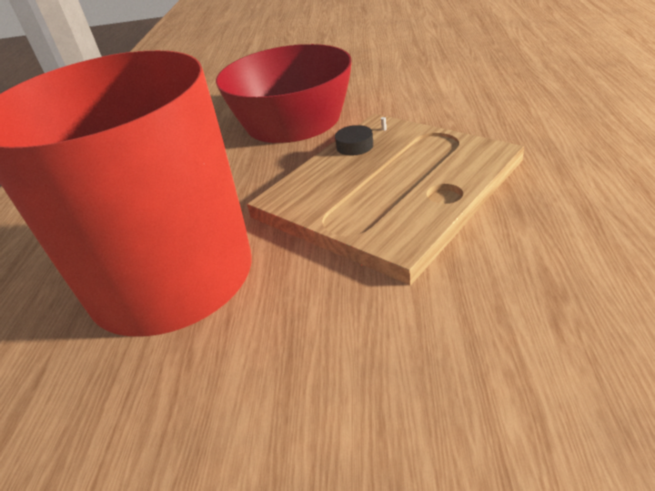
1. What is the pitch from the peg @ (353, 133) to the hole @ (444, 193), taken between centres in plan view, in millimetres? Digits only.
120
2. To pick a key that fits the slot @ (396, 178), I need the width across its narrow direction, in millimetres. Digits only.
44
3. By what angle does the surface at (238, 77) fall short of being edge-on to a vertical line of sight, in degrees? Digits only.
16
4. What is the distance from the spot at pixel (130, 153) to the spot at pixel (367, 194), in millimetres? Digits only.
215
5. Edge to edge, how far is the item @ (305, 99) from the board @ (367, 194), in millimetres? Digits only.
33
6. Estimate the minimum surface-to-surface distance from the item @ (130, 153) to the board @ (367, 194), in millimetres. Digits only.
20
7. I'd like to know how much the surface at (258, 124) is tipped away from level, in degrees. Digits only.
71
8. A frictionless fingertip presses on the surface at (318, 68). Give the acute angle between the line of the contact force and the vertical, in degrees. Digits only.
72
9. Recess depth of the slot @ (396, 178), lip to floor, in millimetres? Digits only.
4
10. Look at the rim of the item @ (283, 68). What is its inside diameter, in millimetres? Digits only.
147
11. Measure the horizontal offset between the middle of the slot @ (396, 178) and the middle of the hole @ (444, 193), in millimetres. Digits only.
48
